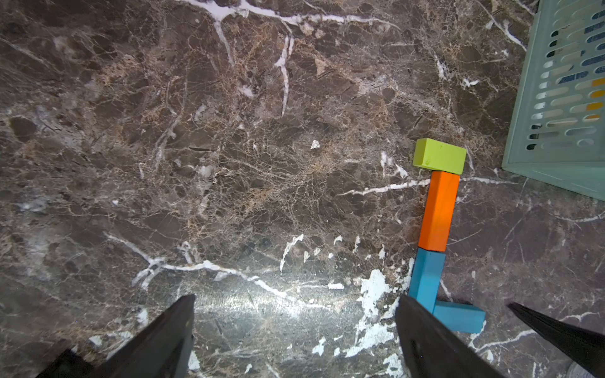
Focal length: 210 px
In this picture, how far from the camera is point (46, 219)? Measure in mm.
171 mm

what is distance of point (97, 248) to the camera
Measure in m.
0.182 m

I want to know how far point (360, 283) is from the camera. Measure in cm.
25.1 cm

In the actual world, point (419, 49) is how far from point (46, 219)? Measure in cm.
39.4 cm

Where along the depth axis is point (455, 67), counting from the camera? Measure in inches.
10.2 in

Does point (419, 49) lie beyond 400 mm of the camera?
no

